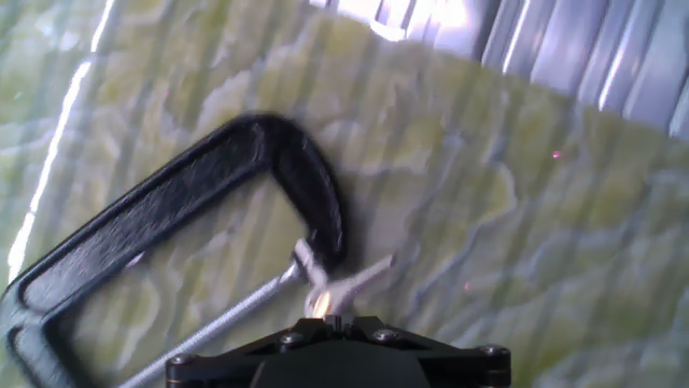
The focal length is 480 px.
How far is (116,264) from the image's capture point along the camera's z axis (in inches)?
15.22

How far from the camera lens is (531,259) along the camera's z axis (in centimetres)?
39.2

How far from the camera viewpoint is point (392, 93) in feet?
1.263

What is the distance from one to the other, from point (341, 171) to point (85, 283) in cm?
22.2

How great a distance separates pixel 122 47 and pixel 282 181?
0.546 ft

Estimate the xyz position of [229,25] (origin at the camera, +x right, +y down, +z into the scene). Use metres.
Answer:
(-0.093, -0.129, 0.384)

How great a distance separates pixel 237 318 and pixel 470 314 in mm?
188

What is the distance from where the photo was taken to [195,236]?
39.6 centimetres

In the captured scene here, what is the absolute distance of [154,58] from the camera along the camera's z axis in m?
0.387

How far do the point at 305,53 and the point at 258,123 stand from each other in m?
0.067

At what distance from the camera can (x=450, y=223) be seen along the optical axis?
391 mm

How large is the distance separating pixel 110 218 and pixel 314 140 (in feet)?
0.564

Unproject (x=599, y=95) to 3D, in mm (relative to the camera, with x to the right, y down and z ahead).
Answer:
(196, -74, 382)

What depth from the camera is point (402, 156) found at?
1.275 ft

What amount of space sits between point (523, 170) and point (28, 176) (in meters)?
0.399

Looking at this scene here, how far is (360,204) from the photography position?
39.2 cm

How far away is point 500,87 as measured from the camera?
38.3 centimetres

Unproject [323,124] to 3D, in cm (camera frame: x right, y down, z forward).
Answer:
(-1.9, -5.2, 38.8)
